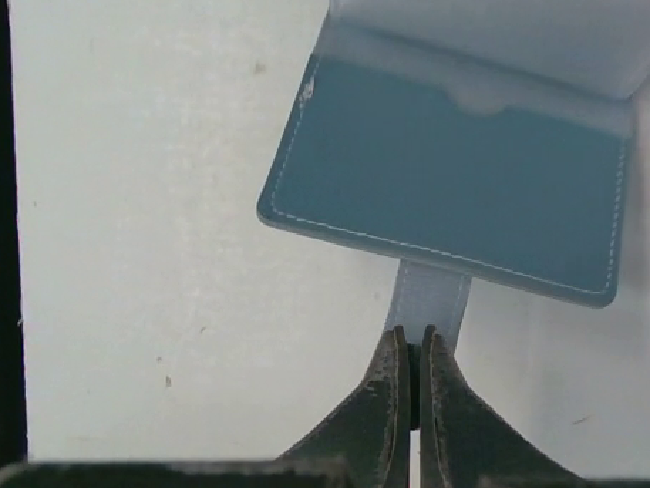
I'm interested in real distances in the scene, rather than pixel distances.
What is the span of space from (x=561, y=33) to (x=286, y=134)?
85 millimetres

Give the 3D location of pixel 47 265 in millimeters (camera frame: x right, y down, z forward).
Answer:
(-99, 8, 241)

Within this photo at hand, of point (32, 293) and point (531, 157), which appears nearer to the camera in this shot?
point (531, 157)

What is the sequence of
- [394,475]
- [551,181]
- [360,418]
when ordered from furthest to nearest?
[551,181]
[360,418]
[394,475]

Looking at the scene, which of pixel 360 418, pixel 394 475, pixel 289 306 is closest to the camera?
pixel 394 475

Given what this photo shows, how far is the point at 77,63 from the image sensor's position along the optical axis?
9.06 inches

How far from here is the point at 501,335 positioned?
0.694 feet

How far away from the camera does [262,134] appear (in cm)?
22.0

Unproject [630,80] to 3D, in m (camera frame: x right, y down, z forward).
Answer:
(0.095, -0.051, 0.180)

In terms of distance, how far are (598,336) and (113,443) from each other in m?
0.186

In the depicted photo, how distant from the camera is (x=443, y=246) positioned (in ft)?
0.535

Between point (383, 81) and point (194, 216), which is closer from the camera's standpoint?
point (383, 81)

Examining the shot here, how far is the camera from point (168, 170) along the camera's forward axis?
228 millimetres

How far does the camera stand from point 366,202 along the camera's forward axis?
0.170m

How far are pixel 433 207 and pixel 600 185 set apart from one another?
5.1 cm

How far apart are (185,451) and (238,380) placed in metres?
0.036

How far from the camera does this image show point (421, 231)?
16.5 cm

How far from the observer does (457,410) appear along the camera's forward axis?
0.091 metres

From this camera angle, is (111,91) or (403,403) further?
(111,91)

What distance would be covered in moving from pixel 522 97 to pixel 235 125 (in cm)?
9.8

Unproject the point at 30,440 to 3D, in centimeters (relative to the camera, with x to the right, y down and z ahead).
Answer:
(-11.1, 7.6, 25.0)

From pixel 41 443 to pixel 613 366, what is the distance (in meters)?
0.217

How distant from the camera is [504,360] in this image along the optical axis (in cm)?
21.2
